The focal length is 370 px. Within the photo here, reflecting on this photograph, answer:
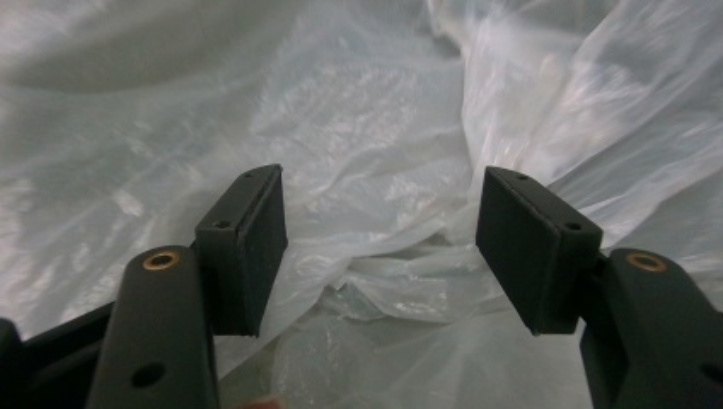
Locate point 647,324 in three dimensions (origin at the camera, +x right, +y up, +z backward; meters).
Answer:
(0.046, -0.019, -0.058)

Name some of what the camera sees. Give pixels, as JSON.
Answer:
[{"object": "crumpled clear plastic bag", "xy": [375, 128]}]

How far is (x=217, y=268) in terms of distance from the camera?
3.07 inches

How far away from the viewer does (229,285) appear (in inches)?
3.12

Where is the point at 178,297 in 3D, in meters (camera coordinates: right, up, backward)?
(-0.032, -0.016, -0.065)

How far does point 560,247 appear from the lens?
7.8 centimetres

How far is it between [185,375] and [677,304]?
79mm

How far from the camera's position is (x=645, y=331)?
0.186ft

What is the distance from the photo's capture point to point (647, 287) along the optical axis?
2.61 inches

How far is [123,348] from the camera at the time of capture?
5.4cm

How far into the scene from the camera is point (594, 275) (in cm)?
7.7

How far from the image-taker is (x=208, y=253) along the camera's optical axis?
77 millimetres
